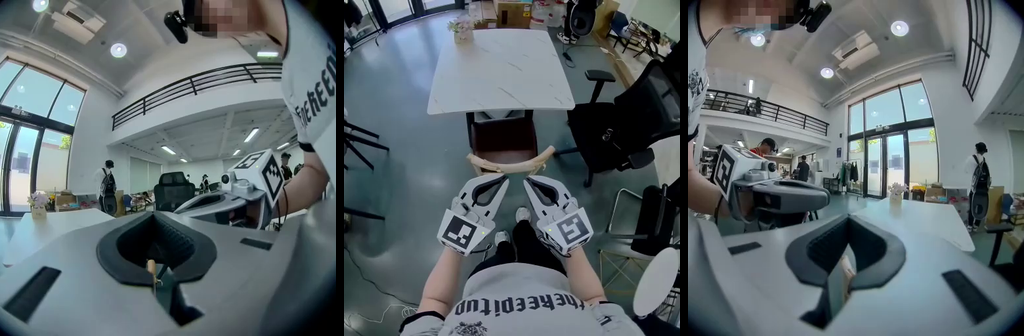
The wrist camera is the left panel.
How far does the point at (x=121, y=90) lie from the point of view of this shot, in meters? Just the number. 3.127
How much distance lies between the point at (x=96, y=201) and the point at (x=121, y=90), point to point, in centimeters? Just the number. 426.2
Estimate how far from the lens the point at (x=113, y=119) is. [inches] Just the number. 126.9
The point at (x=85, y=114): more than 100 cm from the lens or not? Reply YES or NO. YES
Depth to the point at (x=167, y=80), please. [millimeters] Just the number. 2430
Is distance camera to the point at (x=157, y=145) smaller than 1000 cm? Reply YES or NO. YES
